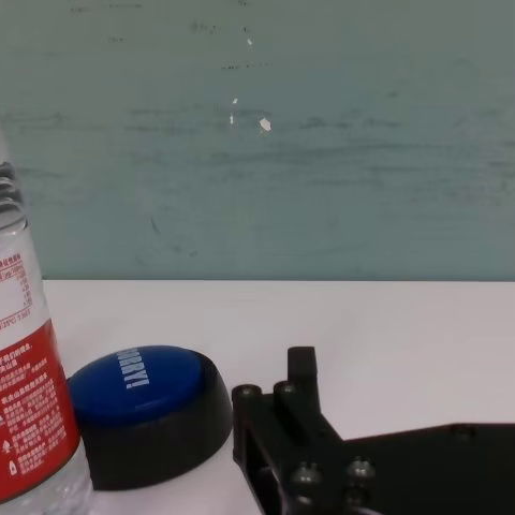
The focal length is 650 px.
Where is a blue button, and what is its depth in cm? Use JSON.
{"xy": [144, 392], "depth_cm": 29.1}
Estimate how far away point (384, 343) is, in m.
0.401
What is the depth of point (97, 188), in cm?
54.1
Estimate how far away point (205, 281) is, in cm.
53.7
